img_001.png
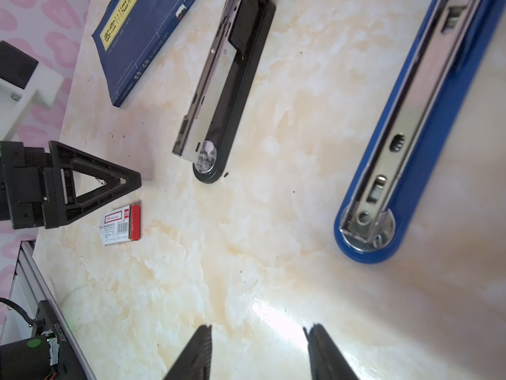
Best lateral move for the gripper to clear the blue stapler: left.
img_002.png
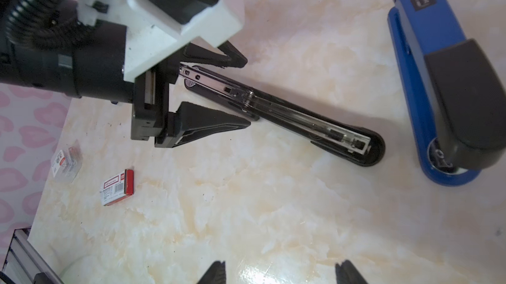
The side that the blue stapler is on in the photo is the right.
